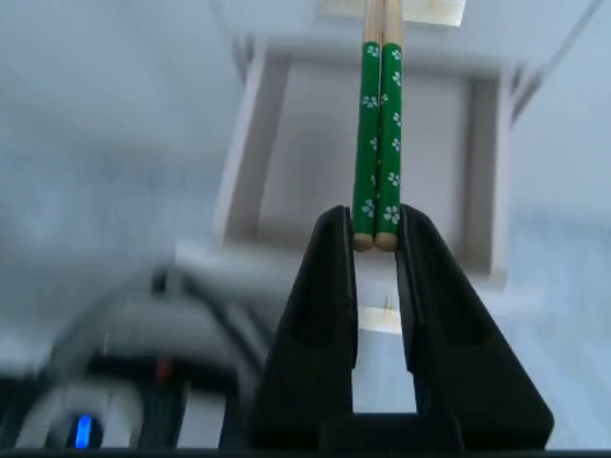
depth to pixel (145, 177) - 1073 millimeters
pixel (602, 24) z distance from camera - 429 millimeters
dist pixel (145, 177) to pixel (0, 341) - 518 millimeters
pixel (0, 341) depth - 1057 millimeters
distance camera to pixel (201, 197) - 1046 millimeters
